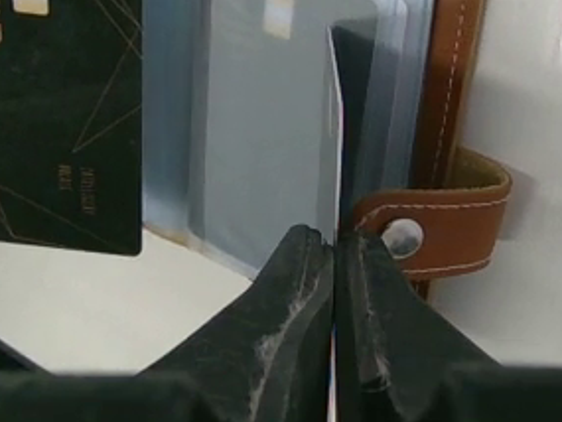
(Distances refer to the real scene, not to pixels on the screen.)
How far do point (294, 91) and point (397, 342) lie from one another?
11.4cm

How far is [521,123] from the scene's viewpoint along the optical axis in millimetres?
166

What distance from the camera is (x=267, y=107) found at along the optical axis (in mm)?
200

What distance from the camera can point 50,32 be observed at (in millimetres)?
186

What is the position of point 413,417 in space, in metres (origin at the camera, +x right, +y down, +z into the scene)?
(0.007, 0.010, 0.040)

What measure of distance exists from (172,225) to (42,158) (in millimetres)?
48

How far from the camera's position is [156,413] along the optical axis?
35 millimetres

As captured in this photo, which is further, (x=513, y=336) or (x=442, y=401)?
(x=513, y=336)

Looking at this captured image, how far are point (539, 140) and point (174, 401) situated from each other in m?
0.14

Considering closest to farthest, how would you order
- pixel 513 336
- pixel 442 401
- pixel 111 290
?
pixel 442 401, pixel 513 336, pixel 111 290

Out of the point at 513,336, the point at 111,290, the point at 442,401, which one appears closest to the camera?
the point at 442,401

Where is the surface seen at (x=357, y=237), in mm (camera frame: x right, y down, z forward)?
(13, 4, 130)

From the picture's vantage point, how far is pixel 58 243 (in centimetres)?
21.9

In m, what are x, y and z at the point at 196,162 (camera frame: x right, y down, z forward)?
(-0.023, -0.014, 0.223)

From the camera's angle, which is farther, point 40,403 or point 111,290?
point 111,290

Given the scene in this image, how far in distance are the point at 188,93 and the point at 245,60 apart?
23 millimetres

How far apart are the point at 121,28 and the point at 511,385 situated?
16.5 centimetres

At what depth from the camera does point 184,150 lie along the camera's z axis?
0.734 ft

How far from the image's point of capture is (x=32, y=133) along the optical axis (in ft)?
0.66

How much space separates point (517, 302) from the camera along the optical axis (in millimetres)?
184

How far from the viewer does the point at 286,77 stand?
193 millimetres
